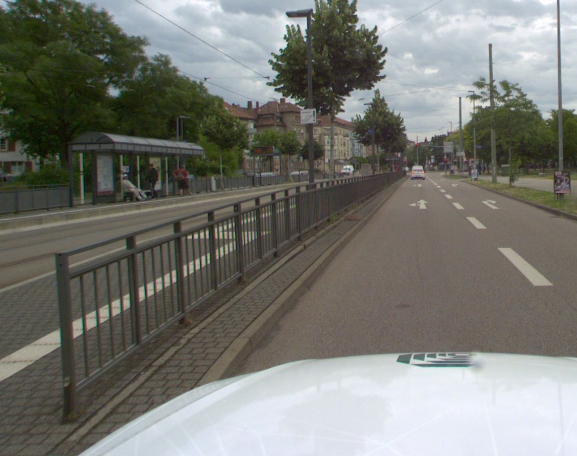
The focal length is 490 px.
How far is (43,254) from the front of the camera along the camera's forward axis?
11.4 m

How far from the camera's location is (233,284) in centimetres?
607

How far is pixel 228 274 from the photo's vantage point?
5.97 m

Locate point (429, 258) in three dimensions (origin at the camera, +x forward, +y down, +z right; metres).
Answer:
(7.72, 0.51, 2.29)

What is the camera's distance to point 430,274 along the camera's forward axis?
673 cm

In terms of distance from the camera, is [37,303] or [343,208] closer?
[37,303]

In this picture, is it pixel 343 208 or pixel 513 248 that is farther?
pixel 343 208

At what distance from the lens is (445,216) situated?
14.3 meters

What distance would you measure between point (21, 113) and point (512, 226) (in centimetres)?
3126

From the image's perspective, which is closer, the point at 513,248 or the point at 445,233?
the point at 513,248

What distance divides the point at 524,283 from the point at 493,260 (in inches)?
61.7

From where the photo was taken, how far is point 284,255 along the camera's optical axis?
7.63 m

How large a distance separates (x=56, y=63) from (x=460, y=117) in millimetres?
49055

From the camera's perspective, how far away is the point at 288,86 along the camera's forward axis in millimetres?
13167

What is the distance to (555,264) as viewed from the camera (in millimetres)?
6703

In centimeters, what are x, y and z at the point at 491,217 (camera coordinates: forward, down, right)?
(1374, -23, 606)

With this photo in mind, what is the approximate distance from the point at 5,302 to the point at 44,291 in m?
0.39

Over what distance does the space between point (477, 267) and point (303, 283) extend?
2.63 meters

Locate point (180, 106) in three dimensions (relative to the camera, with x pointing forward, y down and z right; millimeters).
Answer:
(42308, -9712, -7985)

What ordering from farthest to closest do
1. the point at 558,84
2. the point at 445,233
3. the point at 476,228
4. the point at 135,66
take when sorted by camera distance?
the point at 135,66 > the point at 558,84 > the point at 476,228 > the point at 445,233

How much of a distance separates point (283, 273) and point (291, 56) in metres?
8.10

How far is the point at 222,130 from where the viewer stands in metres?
35.3

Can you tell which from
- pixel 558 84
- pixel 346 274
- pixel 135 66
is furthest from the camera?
pixel 135 66
